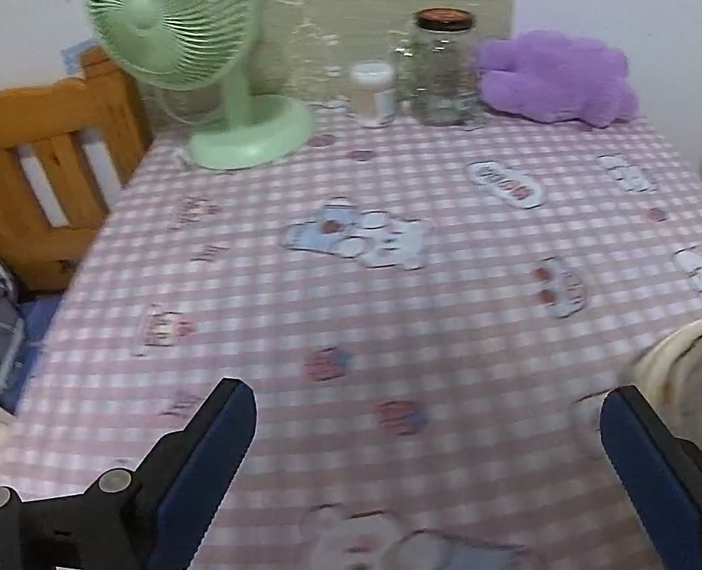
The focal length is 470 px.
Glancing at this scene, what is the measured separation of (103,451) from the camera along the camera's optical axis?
0.961 feet

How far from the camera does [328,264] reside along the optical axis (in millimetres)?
404

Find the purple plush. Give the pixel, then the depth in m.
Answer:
[559, 76], 0.512 m

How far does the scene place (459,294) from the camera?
366 millimetres

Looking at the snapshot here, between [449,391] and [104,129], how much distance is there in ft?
2.103

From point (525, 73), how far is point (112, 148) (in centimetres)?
62.1

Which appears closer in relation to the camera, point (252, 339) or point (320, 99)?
point (252, 339)

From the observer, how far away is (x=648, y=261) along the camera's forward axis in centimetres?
36.6

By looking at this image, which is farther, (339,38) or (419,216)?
(339,38)

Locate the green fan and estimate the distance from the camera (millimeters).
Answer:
[175,20], 366 millimeters

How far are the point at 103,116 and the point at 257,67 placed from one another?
25.4 cm

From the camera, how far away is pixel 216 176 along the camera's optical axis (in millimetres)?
522

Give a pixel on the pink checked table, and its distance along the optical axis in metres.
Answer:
[420,301], 0.364 metres

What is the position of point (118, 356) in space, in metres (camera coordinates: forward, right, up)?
(0.351, -0.193, -0.060)

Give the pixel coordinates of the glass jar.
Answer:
[442, 65]

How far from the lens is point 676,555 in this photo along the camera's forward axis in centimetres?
6.1

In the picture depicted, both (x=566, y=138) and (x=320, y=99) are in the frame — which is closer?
(x=566, y=138)

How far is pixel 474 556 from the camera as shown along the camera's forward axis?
0.228 meters

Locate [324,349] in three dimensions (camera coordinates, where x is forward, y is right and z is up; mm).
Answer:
(342, -20, -47)

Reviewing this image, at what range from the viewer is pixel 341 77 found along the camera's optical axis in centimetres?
62.6

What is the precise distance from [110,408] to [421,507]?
23.6 cm
